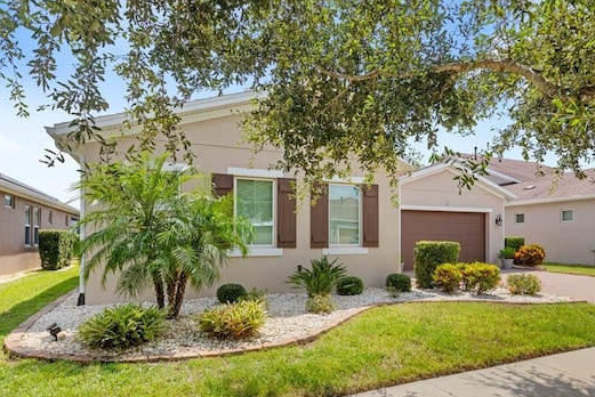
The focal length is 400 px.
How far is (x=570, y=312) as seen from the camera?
24.8ft

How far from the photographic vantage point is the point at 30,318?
7.02 metres

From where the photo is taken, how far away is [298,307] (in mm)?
7938

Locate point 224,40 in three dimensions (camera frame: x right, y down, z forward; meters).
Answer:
(-0.73, -1.58, 4.06)

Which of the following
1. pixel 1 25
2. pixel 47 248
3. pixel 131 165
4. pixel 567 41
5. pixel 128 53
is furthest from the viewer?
pixel 47 248

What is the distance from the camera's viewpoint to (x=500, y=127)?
6.20 meters

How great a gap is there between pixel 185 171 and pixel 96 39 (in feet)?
12.9

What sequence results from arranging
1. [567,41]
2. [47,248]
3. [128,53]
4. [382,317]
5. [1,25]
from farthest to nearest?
1. [47,248]
2. [382,317]
3. [567,41]
4. [128,53]
5. [1,25]

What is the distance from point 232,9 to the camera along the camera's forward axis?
374 cm

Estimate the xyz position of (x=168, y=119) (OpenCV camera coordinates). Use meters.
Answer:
(-1.30, -0.80, 4.13)

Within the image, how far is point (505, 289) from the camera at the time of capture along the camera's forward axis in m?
10.3

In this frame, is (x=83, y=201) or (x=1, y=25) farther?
(x=83, y=201)

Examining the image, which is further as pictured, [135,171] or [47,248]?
[47,248]

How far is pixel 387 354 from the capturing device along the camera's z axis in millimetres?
5065

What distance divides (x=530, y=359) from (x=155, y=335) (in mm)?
4990

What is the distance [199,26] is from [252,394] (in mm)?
3525

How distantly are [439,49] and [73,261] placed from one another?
69.8 ft

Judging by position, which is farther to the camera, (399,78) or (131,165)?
(131,165)

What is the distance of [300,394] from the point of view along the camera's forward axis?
399cm

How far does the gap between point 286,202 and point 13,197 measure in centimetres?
1190

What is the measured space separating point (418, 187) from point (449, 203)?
1474 mm

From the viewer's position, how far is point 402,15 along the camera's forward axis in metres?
4.57

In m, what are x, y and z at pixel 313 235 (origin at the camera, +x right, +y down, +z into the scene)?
(0.40, 0.90, 9.74)
